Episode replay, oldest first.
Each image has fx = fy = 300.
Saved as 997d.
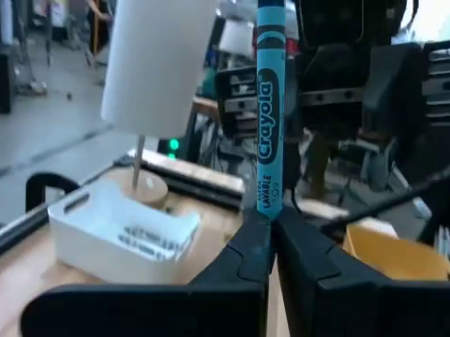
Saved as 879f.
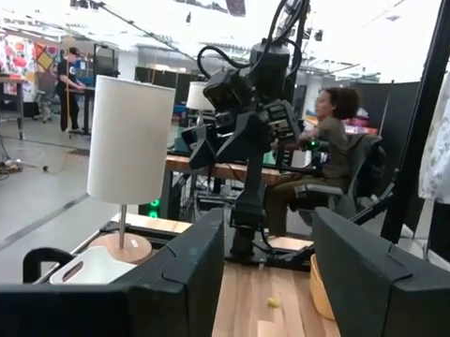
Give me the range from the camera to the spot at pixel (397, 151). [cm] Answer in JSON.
{"value_cm": 342.2}

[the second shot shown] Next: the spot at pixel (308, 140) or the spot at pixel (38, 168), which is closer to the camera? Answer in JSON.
{"value": "spot at pixel (308, 140)"}

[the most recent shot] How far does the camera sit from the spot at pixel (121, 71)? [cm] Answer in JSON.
{"value_cm": 549.6}

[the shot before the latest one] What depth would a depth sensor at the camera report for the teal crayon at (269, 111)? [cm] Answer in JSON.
{"value_cm": 9.5}

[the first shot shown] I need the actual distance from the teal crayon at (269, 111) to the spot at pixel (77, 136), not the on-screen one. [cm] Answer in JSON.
{"value_cm": 332.5}

